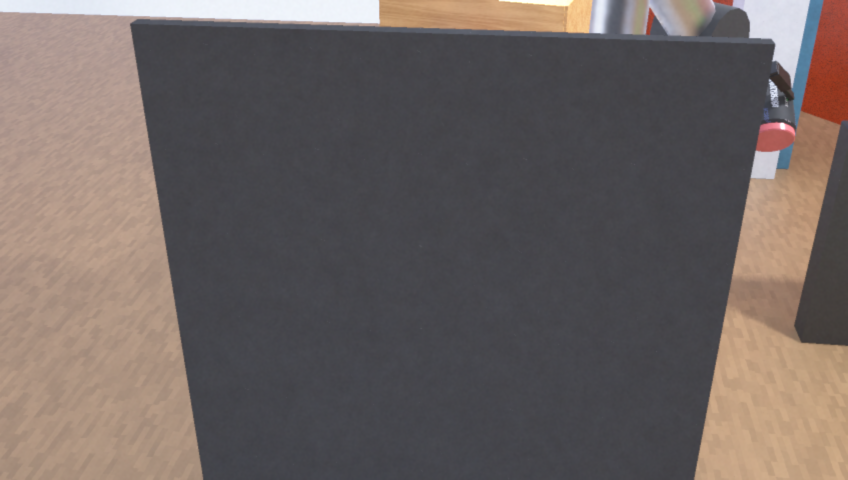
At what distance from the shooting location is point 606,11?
1232mm

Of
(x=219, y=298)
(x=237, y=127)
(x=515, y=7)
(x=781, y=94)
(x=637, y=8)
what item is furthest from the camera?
(x=515, y=7)

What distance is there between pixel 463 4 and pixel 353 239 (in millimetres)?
948

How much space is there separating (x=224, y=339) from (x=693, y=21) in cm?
82.8

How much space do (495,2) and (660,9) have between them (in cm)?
55.1

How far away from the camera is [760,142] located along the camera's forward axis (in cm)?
158.5

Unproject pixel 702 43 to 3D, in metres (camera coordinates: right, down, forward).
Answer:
(0.276, -0.195, 0.886)

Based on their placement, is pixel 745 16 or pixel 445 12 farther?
pixel 445 12

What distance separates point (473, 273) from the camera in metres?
1.045

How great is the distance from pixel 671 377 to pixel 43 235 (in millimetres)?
2882

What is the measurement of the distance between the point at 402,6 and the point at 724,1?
339.9 cm

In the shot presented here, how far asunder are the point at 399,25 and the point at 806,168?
2.629 metres

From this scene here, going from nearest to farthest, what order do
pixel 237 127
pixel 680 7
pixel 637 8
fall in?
pixel 237 127
pixel 637 8
pixel 680 7

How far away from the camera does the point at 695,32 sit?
1.364 m

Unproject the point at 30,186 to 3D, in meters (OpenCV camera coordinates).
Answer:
(-1.656, -0.225, 3.758)

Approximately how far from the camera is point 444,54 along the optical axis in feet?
3.034

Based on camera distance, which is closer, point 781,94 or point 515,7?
point 781,94

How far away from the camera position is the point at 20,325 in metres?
2.836

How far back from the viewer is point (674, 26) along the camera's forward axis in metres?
1.354

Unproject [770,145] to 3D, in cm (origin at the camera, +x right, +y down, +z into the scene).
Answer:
(61.8, -16.8, 159.2)

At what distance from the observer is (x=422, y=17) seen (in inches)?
74.30

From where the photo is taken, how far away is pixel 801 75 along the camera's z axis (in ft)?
12.095
